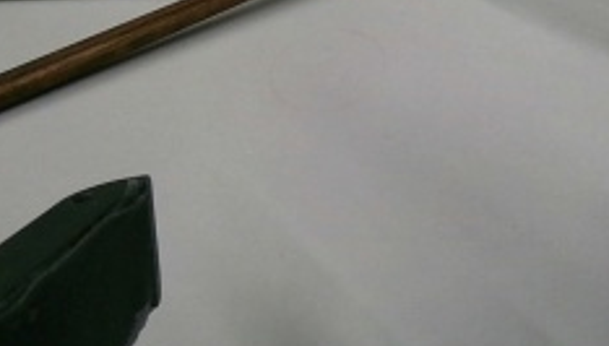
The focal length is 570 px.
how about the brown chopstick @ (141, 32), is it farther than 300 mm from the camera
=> no
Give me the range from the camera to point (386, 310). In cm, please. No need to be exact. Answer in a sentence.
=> The distance between the lens and point (386, 310) is 13 cm.
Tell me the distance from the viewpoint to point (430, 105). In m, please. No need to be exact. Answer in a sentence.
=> The camera sees point (430, 105) at a depth of 0.17 m.
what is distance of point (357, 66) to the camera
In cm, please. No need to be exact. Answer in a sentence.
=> Point (357, 66) sits 19 cm from the camera.
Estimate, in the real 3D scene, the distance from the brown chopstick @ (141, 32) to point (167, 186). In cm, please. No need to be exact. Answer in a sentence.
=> The 3D distance between the brown chopstick @ (141, 32) and point (167, 186) comes to 6 cm.
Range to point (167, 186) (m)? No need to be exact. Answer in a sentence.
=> Relative to the camera, point (167, 186) sits at a depth of 0.17 m.
